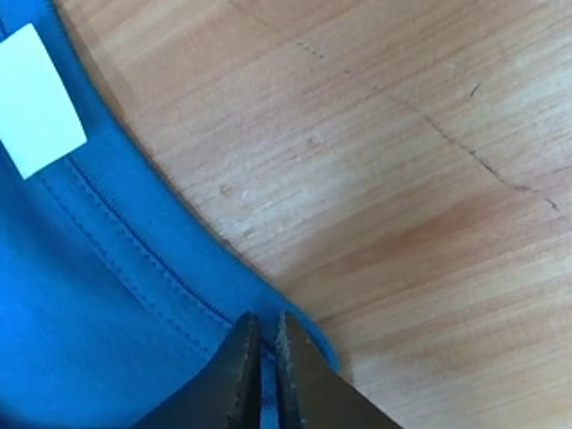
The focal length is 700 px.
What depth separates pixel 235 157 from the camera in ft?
0.462

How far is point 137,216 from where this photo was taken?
148 millimetres

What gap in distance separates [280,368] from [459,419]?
1.65 inches

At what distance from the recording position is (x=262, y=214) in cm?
14.3

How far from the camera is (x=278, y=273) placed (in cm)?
14.6

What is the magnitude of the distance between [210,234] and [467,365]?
60 millimetres

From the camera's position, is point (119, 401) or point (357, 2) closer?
point (357, 2)

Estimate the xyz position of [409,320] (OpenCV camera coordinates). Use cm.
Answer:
(2.5, 2.2, 14.2)

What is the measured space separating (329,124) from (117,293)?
0.060m

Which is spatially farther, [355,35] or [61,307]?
[61,307]

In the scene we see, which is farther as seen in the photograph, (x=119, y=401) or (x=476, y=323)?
(x=119, y=401)

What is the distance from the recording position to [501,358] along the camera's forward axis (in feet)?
0.458

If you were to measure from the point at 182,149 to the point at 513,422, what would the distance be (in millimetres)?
89

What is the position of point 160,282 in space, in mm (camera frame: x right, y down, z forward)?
(-27, 15, 150)

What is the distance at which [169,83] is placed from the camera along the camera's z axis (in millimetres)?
140

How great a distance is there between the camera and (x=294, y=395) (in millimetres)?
99

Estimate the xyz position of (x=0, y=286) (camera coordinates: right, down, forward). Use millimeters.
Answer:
(-65, 17, 158)

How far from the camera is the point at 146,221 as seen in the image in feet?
0.484

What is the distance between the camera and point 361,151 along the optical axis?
0.134 metres

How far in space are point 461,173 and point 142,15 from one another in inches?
2.71
